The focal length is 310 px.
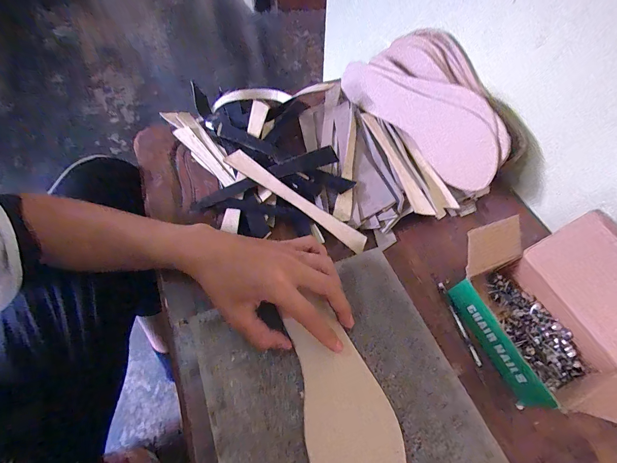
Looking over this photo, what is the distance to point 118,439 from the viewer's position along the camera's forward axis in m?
0.613

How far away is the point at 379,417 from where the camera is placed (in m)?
0.258

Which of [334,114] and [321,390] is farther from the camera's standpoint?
[334,114]

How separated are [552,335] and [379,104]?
345 millimetres

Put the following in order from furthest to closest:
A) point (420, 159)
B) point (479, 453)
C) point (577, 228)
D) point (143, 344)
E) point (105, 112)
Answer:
point (105, 112)
point (143, 344)
point (420, 159)
point (577, 228)
point (479, 453)

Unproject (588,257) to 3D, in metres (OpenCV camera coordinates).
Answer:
(0.254, 0.023, 0.277)

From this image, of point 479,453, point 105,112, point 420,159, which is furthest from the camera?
point 105,112

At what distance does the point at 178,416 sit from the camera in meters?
0.633

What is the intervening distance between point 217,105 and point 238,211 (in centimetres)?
17.5

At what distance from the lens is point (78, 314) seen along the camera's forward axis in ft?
1.316

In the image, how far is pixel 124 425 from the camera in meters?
0.624

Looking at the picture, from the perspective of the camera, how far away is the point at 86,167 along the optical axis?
41.8 cm

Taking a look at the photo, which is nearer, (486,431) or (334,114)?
(486,431)

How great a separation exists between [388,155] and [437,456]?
322 mm

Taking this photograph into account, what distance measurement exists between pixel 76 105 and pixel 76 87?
0.061 meters

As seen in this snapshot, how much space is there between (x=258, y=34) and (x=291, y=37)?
0.528ft

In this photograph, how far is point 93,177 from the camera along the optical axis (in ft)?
1.405

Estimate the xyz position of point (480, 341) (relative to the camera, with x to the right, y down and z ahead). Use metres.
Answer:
(0.167, 0.107, 0.296)

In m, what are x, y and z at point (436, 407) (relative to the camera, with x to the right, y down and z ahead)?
(0.111, 0.153, 0.266)

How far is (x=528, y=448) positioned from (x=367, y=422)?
0.147 m

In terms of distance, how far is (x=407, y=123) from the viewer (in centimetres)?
42.3

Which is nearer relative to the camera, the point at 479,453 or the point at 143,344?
the point at 479,453

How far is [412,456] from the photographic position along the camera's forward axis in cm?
25.1
